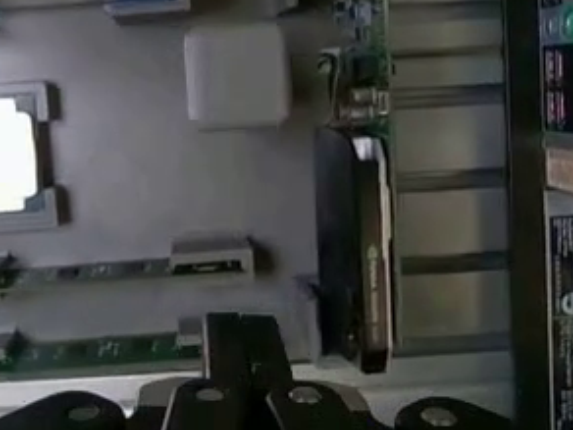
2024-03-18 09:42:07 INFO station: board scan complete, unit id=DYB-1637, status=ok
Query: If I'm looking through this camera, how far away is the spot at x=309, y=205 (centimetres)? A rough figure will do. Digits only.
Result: 36
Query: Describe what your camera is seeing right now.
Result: A dark gripper reaches in from the bottom over a grey surface with green circuit boards, a black upright part in a holder, a pale rounded block and a row of slots on the right.
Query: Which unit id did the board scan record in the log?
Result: The log recorded unit id DYB-1637.
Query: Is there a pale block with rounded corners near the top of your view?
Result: Yes, there is.
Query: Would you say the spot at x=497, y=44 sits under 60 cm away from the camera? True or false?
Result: true
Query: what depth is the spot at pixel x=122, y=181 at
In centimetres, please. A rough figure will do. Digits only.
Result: 35
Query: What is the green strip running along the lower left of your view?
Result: It looks like a green circuit board.
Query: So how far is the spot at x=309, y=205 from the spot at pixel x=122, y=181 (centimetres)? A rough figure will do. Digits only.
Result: 9
